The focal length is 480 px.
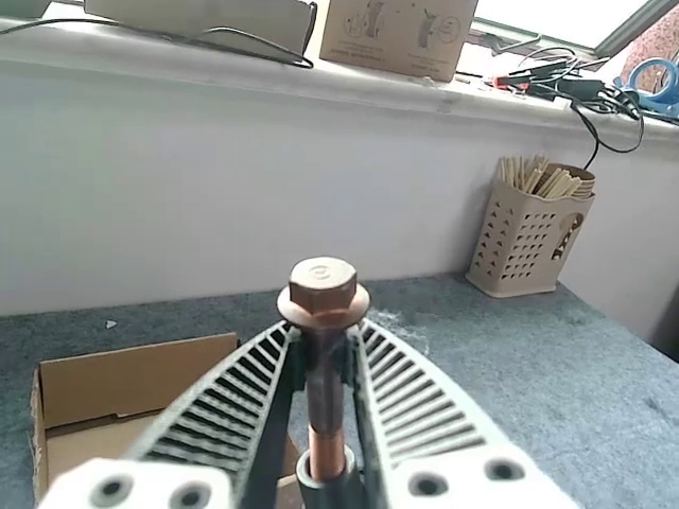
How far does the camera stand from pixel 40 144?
40.5cm

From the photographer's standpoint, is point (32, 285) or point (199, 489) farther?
point (32, 285)

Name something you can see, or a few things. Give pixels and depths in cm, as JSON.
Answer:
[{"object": "beige perforated holder", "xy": [530, 239], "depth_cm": 65.6}, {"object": "sill", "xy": [160, 54], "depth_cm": 38.5}, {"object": "carton", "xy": [398, 36], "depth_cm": 54.1}]

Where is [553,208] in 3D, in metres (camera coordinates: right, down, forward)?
(0.287, -0.061, 0.644)

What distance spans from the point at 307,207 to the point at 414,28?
0.236 metres

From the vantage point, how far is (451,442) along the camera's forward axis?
8.5 cm

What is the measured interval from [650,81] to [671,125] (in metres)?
0.146

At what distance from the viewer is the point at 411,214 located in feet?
2.089

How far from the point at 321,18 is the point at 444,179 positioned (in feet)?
0.825

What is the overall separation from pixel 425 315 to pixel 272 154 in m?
0.278

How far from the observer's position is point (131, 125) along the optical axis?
42.9cm

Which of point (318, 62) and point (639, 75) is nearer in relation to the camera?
point (318, 62)

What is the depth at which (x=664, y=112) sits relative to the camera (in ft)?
2.609

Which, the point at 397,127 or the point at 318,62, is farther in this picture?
the point at 397,127

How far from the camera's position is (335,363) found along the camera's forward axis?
114mm

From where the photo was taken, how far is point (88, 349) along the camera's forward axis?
441mm

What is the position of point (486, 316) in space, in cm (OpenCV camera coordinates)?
(19.5, 8.3, 63.6)

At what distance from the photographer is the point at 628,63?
1183 millimetres
